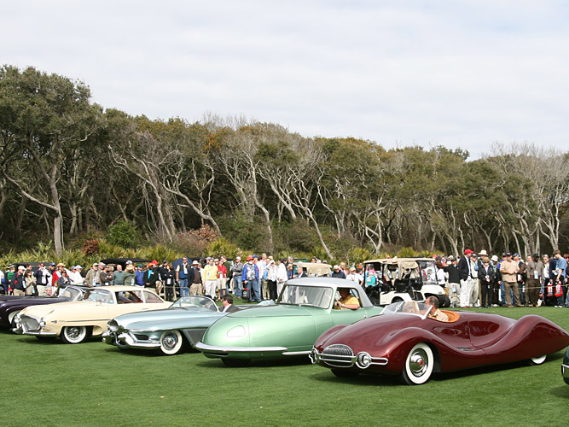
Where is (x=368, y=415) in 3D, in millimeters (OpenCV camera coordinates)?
(962, 2302, 8021)

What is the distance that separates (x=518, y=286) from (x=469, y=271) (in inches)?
69.3

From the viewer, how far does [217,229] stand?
58.0 m

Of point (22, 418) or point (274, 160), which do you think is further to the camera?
point (274, 160)

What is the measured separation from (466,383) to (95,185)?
56244 millimetres

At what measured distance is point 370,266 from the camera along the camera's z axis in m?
26.0

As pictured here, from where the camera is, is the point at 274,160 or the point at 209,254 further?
the point at 274,160

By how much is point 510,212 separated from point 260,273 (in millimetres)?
39565

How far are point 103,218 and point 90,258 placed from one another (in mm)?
28105

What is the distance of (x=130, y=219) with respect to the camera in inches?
2567

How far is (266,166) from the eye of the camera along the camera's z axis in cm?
5692

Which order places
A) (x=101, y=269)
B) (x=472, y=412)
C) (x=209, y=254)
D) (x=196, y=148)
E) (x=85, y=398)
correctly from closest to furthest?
(x=472, y=412)
(x=85, y=398)
(x=101, y=269)
(x=209, y=254)
(x=196, y=148)

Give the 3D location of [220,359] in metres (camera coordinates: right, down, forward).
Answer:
(-1.19, 2.74, 13.33)

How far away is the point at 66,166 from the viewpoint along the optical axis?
5490 centimetres

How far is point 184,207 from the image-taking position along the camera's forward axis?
64.1m

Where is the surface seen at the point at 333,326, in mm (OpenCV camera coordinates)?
(833, 1904, 11917)

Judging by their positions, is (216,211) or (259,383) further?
(216,211)

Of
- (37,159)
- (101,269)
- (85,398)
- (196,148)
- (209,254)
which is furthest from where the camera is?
(196,148)

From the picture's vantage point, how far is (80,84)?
47.1m

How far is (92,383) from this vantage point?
10817mm

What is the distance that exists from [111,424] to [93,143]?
4358 centimetres

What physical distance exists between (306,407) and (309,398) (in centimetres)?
63

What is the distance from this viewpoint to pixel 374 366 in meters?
9.64
